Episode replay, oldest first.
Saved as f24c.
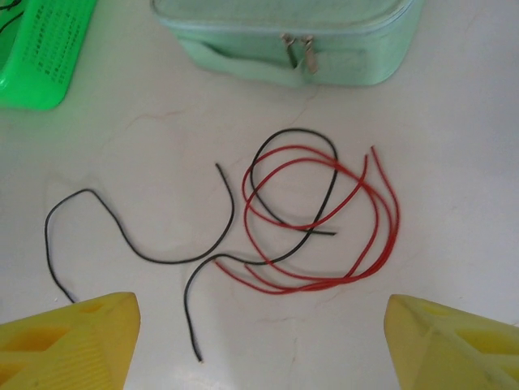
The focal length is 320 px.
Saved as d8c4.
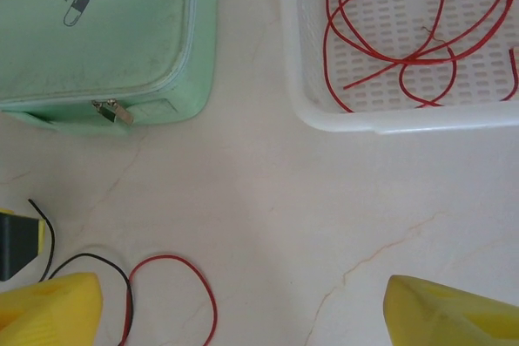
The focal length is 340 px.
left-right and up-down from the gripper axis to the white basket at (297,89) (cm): right: 4.1 / up: 0.9
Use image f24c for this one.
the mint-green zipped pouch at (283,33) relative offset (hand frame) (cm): right: 1.8 / up: 7.3 / forward: 22.5
